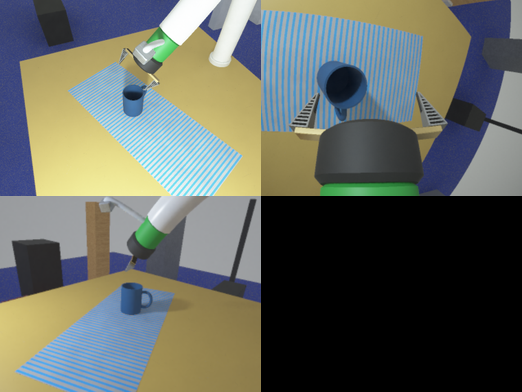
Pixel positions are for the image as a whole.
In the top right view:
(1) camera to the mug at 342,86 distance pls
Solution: 31.1 cm
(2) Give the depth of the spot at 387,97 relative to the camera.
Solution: 38.8 cm
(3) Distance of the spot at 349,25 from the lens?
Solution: 28.5 cm
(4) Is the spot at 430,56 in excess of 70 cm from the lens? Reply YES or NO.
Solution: NO
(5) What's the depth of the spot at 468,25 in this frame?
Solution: 213.4 cm
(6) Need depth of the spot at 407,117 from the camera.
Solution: 44.7 cm
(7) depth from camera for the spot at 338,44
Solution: 28.5 cm
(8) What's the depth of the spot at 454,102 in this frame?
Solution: 210.7 cm
